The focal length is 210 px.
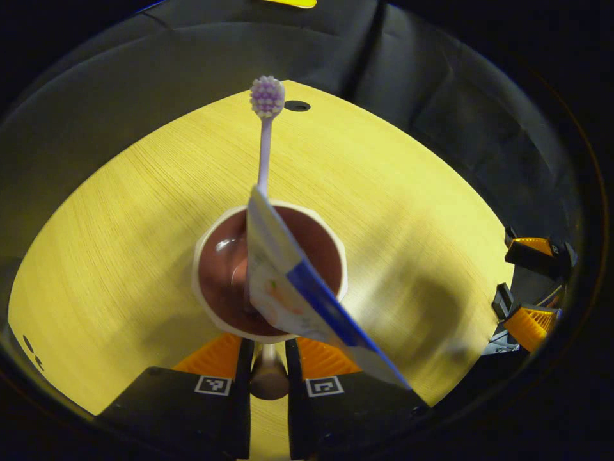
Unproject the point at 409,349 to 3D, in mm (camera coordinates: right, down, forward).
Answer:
(139, 165, 193)

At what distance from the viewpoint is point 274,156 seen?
0.927 ft

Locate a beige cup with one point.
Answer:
(221, 274)

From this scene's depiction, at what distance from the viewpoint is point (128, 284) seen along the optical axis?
0.156 m

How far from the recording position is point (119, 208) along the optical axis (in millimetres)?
187

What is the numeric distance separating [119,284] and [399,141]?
1.856ft

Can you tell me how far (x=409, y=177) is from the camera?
329 millimetres

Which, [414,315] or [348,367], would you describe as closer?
[348,367]

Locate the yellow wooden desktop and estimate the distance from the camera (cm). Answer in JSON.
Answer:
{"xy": [119, 223], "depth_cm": 17.9}

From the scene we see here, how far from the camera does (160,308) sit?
0.157 meters

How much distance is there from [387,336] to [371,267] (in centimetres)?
9.8

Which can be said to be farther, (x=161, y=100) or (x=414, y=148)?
(x=414, y=148)

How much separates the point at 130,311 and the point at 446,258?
1.412 feet

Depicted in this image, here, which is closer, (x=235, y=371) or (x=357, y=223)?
(x=235, y=371)

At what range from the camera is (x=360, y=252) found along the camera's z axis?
23.9 cm

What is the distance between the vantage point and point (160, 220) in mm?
198

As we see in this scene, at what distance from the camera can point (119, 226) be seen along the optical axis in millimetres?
178

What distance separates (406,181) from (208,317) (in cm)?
36.9

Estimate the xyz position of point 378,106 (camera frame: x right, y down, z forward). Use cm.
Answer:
(27.8, -49.5, 57.5)

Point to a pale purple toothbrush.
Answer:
(263,153)
